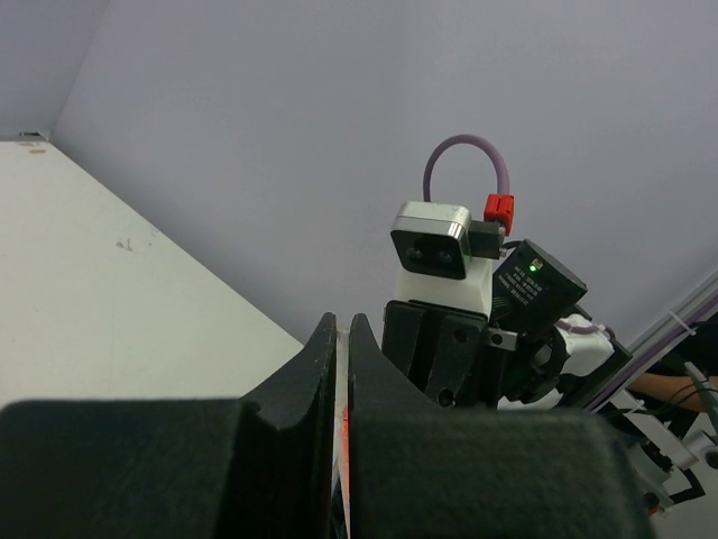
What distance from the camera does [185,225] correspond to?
2.630ft

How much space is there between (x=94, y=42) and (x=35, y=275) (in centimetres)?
46.3

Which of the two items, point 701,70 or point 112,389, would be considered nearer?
point 112,389

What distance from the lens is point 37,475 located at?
3.2 centimetres

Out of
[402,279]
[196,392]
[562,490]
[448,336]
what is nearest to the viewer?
[562,490]

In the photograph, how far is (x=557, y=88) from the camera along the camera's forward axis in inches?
24.70

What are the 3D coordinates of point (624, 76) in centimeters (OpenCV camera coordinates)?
(36.2, -27.4, 60.6)

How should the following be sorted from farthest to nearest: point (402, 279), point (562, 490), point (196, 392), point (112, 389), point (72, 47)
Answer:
point (72, 47), point (196, 392), point (112, 389), point (402, 279), point (562, 490)

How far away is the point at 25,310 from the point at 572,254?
73.4cm

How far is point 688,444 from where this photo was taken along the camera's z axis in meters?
0.702

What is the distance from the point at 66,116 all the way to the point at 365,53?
56.2cm

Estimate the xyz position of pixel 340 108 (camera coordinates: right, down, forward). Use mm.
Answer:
(-41, -263, 698)

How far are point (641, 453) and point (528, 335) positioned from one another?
1.221m

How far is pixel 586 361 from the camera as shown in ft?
1.633

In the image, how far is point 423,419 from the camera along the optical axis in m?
0.035

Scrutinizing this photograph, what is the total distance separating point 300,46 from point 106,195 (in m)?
0.410

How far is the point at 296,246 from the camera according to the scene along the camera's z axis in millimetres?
775

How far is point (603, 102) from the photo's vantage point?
2.034 feet

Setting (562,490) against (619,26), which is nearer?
(562,490)

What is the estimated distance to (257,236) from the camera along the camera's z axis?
783mm

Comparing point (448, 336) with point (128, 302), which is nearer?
point (448, 336)

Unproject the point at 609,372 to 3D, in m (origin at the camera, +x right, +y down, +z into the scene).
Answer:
(0.306, 0.124, 0.544)

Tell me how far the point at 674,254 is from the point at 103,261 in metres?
0.842
